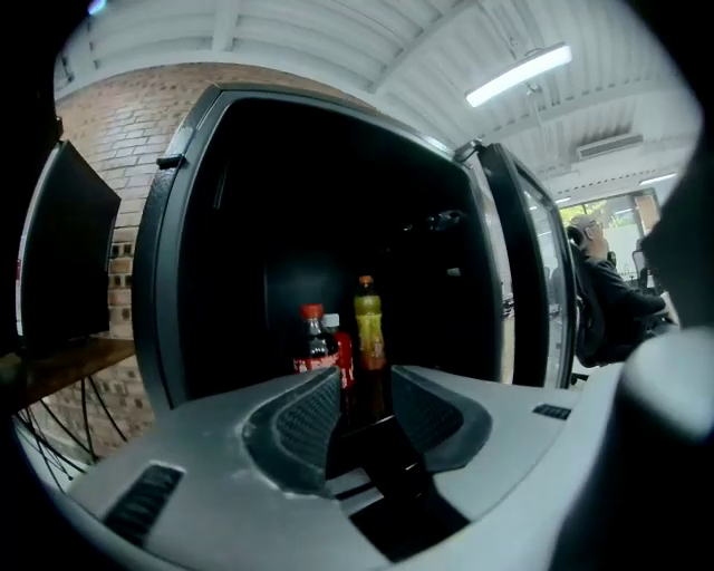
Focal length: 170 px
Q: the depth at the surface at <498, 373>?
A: Around 18.8 centimeters
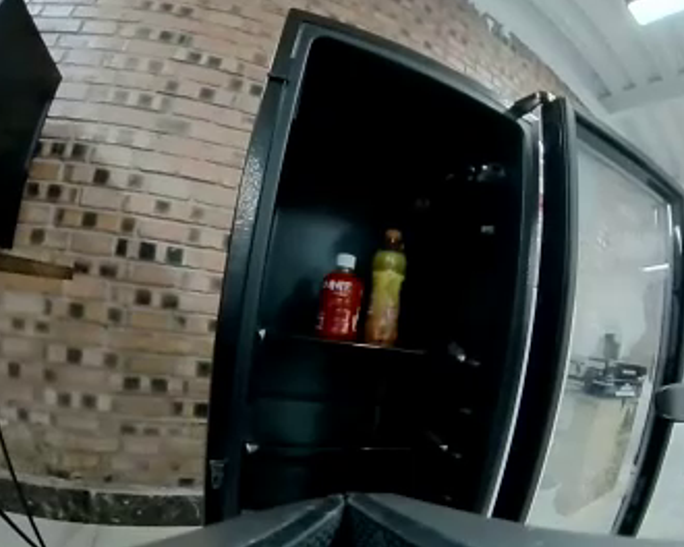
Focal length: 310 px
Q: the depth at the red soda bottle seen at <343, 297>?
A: Around 50.2 centimeters
